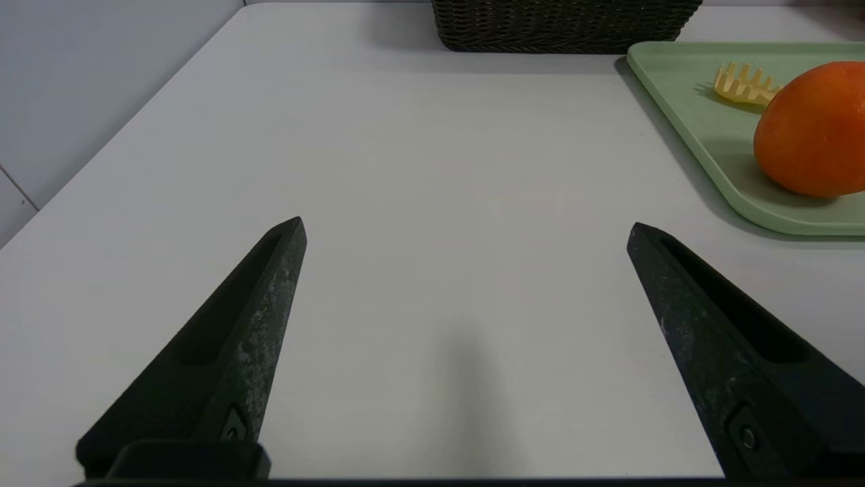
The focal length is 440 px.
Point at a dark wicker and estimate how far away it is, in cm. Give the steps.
Pixel: (503, 26)
Opposite edges: (437, 26), (682, 26)
Span in the image = 682 - 437 = 245 px
True span ≈ 23.1 cm
Distance = focal length * true span / span in the image = 440 * 23.1 / 245 = 41.5 cm
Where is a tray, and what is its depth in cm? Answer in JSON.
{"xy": [674, 66], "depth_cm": 40.6}
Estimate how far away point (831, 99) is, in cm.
22.6
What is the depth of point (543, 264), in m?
0.232
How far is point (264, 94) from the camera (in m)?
0.374
